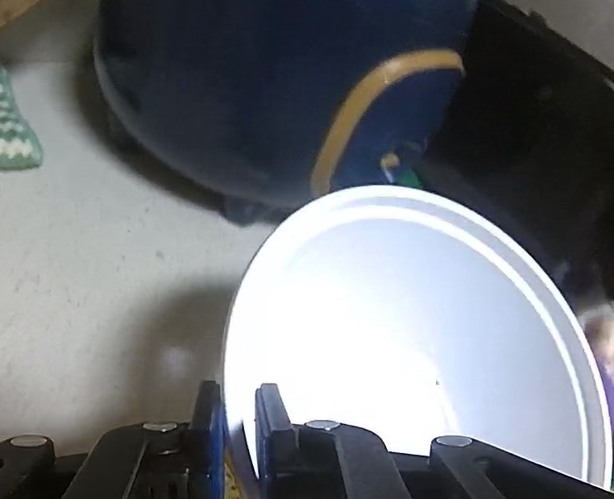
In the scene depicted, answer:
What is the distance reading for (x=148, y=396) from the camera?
24.6cm

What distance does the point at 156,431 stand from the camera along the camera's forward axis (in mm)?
106

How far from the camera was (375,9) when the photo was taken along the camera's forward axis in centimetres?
27.6

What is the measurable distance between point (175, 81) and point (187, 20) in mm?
34

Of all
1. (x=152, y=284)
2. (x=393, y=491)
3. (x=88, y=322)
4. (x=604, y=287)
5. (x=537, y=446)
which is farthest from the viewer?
(x=604, y=287)

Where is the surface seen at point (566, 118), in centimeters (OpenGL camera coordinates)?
(19.7, 9.7, -41.7)

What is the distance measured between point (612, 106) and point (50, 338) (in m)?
0.396

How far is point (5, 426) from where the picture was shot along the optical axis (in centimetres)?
20.3

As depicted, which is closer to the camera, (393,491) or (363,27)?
(393,491)

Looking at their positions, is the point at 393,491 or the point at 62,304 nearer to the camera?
the point at 393,491

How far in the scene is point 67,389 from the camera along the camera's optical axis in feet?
0.749

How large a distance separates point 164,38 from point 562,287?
0.346 metres

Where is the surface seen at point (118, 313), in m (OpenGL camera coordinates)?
(-0.089, -0.030, -0.273)

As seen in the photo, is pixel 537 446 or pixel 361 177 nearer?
pixel 537 446

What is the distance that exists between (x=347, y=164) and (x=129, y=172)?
14.0cm

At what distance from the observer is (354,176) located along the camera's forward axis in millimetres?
333

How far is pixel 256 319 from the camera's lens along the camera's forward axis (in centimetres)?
16.0

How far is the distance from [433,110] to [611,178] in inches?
6.75

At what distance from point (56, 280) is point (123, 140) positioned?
140mm

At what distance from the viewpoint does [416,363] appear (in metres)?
0.231

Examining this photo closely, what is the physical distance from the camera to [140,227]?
32.9 centimetres

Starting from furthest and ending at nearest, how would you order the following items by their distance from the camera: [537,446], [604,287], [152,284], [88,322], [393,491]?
[604,287]
[152,284]
[88,322]
[537,446]
[393,491]

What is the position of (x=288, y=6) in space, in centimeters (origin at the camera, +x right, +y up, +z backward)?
(-0.7, 11.6, -27.1)
